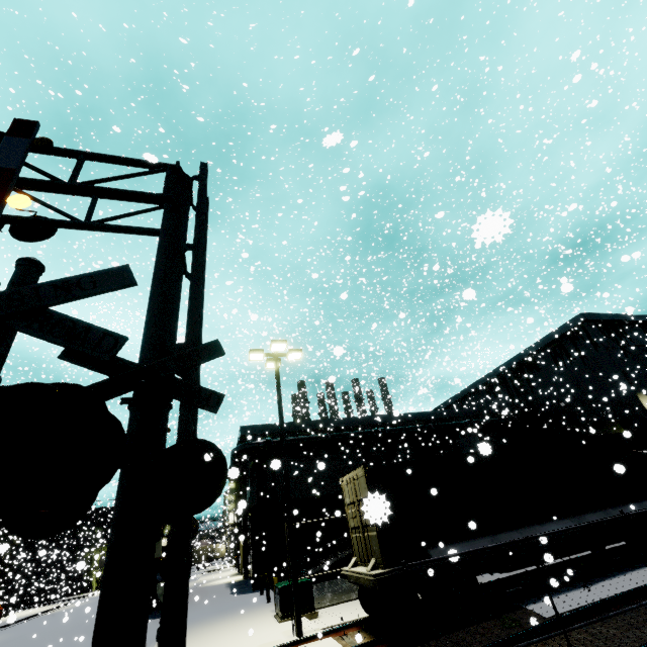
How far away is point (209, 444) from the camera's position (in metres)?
3.37

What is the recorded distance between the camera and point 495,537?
9844 millimetres

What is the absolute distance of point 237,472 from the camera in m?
3.51

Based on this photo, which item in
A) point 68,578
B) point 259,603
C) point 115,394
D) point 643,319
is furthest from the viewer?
point 68,578

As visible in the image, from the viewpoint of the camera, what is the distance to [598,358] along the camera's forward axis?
28906 mm

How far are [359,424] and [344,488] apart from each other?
17421 millimetres

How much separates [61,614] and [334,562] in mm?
30910

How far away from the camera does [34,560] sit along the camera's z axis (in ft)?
169

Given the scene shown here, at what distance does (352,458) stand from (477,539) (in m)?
19.1

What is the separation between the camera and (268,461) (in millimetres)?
26109

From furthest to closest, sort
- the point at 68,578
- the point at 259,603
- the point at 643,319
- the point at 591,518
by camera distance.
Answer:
the point at 68,578, the point at 643,319, the point at 259,603, the point at 591,518

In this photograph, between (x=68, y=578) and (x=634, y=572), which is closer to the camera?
(x=634, y=572)

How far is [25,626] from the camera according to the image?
27.0m

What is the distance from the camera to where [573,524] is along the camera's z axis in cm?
1061

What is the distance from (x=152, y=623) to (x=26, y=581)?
175 ft

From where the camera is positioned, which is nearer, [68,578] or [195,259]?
[195,259]

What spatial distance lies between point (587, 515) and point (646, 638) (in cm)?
585

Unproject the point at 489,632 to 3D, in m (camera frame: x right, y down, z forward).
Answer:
(4.08, 7.58, 7.94)

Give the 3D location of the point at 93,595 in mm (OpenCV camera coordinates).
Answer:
(-33570, 39767, 47219)

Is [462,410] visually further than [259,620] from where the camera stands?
Yes

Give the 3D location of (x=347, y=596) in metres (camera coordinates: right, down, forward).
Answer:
(1.07, 12.31, 14.56)

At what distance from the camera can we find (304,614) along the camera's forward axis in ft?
40.4

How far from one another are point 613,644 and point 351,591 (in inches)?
484
